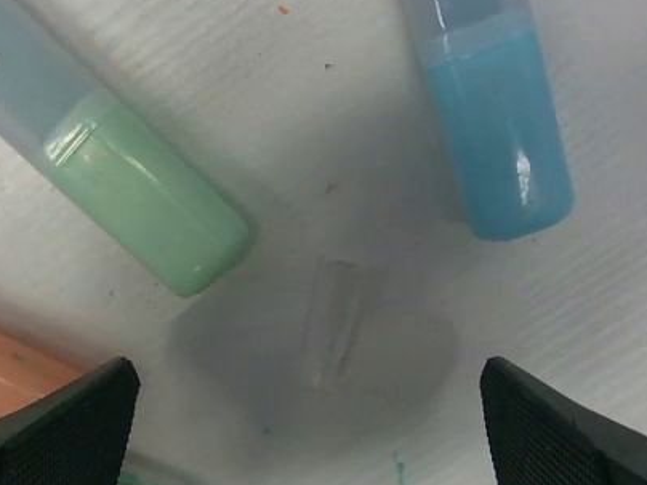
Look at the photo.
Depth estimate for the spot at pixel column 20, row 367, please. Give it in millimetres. 149 mm, roughly.
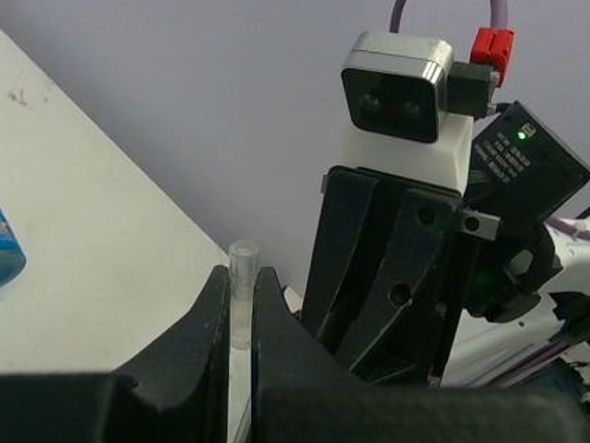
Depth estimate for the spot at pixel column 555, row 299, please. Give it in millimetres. 542 mm, roughly.
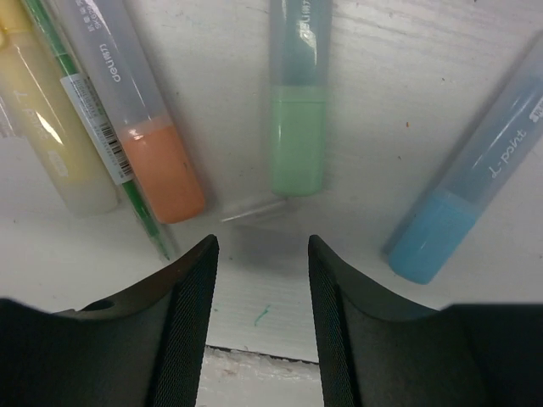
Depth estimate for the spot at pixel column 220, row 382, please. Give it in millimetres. 204 mm, roughly.
